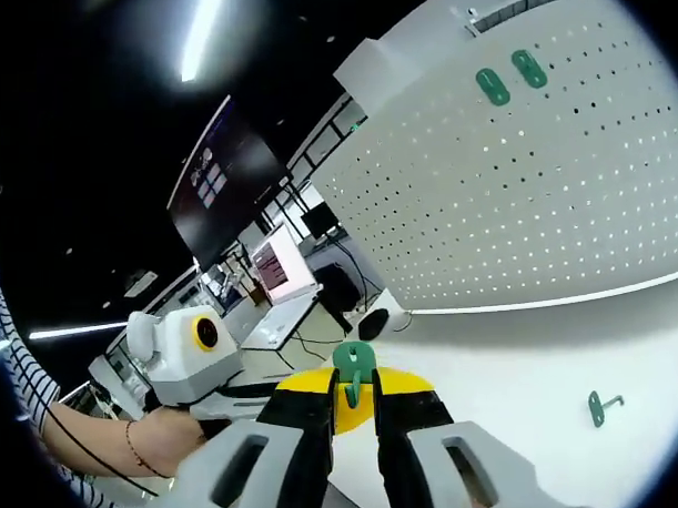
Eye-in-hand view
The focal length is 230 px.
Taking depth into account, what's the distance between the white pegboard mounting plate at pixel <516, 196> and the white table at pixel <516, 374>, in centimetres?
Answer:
22.9 cm
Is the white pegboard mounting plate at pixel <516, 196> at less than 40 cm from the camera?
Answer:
Yep
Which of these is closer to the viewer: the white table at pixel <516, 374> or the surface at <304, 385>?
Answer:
The surface at <304, 385>
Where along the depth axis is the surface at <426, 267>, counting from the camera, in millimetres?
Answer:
397 mm
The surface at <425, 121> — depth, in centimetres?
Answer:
24.4 cm
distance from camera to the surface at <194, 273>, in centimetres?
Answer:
482.1 cm
